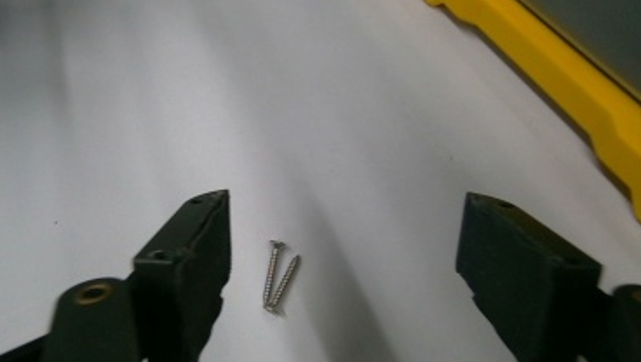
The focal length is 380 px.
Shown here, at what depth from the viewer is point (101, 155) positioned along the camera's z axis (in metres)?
0.192

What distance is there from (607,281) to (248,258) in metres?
0.134

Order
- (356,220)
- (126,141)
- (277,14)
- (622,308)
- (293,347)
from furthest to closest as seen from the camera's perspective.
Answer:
(277,14)
(126,141)
(356,220)
(293,347)
(622,308)

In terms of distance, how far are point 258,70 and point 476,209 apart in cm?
15.0

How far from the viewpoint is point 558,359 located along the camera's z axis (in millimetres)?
70

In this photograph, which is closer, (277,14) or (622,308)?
(622,308)

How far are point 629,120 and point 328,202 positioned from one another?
11.6 cm

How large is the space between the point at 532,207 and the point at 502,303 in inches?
3.43

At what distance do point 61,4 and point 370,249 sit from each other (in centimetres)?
27.0

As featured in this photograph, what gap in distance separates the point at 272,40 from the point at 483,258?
6.83 inches

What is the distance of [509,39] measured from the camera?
17.5 cm

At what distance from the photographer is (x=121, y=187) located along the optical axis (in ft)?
0.595

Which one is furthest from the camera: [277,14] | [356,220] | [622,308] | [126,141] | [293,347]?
[277,14]

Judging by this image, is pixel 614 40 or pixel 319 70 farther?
pixel 319 70

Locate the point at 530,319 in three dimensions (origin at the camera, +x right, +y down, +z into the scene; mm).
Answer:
(40, 26, 72)

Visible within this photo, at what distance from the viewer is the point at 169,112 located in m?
0.200

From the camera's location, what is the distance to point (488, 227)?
3.47 inches

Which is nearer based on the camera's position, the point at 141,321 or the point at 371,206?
the point at 141,321

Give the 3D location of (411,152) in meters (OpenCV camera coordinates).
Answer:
(0.041, -0.013, 0.172)

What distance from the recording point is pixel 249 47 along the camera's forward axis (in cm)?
21.6

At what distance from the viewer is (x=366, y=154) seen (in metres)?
0.174

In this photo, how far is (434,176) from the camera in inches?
6.50

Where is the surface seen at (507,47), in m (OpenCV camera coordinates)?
(0.086, -0.061, 0.178)
